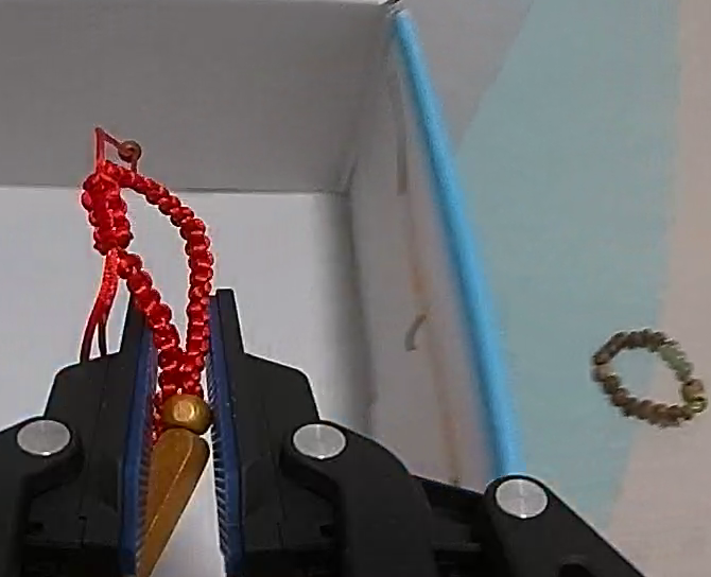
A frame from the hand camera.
Find the distance between the spot at (620, 130) and the camera. (in m) -> 0.422 metres
Estimate how far the spot at (284, 265) lies from the spot at (566, 219) in the physical scene. (in m) -> 0.167 metres
What's the distance from my viewpoint to the spot at (284, 265), in m? -> 0.304 metres
How far from the camera would you say the spot at (152, 213) is, in m? -> 0.303 metres
